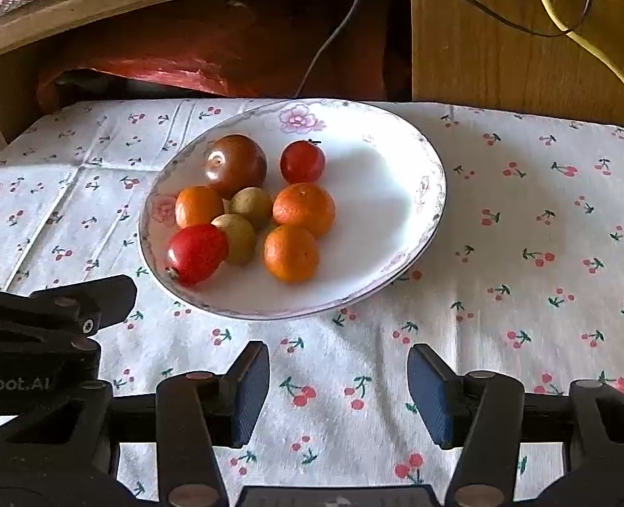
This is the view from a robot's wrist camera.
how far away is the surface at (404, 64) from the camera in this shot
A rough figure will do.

46 centimeters

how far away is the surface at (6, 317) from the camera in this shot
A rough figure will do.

12 centimeters

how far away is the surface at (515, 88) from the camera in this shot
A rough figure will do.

32 centimeters

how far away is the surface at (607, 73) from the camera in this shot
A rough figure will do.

29 centimeters

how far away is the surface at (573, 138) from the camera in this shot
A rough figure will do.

30 centimeters

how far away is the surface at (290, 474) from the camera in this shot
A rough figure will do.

21 centimeters

